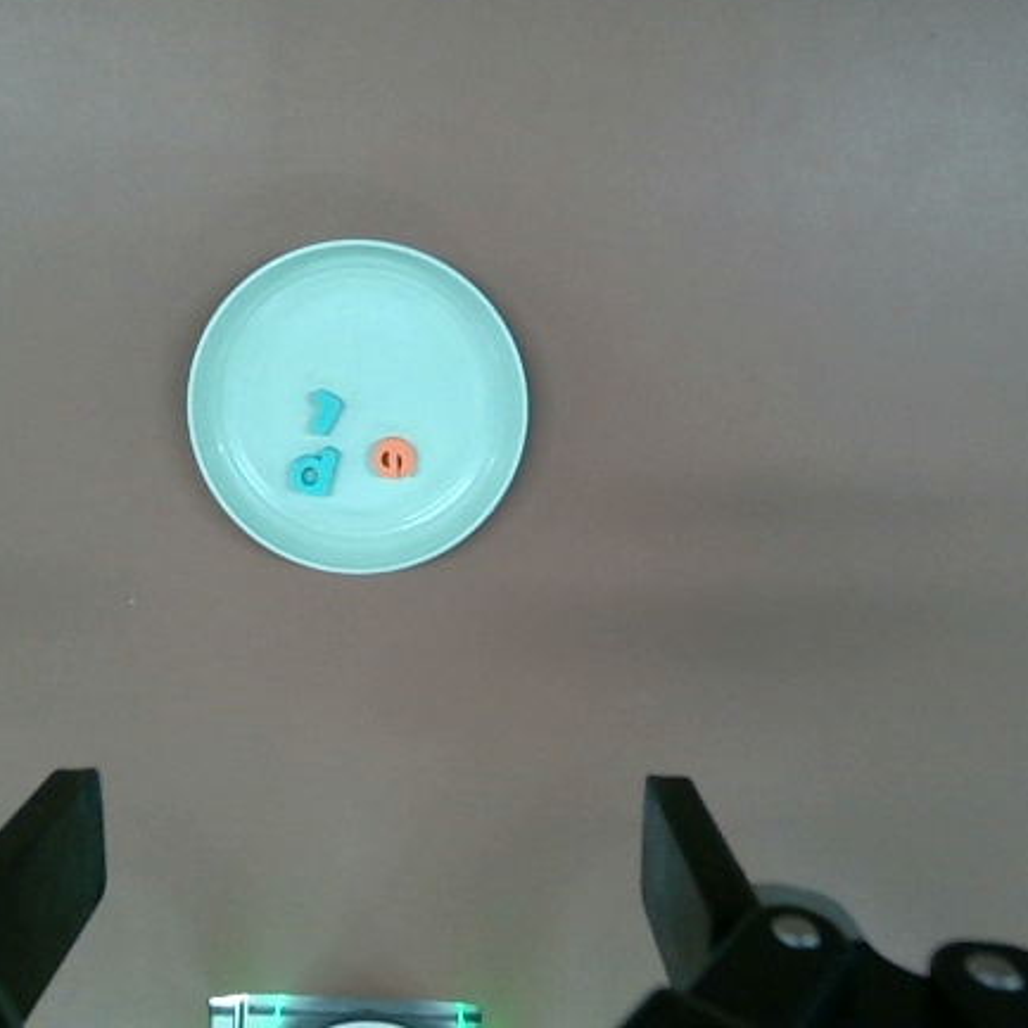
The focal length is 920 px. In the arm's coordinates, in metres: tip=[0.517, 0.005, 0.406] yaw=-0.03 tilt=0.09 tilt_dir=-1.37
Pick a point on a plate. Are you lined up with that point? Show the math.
Plate: pixel (354, 376)
Where the gripper would land: (403, 423)
Offset right in the image ~ -0.028 m
Offset up in the image ~ 0.029 m
Image right, in the arm's axes = (cos(yaw), sin(yaw)) = (cos(-0.03), sin(-0.03)) = (1.000, -0.030)
Image up, in the arm's axes = (-sin(yaw), cos(yaw)) = (0.030, 1.000)
Move = offset right * image right + offset up * image up = -0.028 * (1.000, -0.030) + 0.029 * (0.030, 1.000) = (-0.027, 0.030) m
New position = tip + move = (0.517, 0.005) + (-0.027, 0.030) = (0.490, 0.035) m
Distance to move = sqrt((-0.027)**2 + 0.030**2) = 0.040 m
Lined up (within 0.02 m)? 0.040 >= 0.02, so no
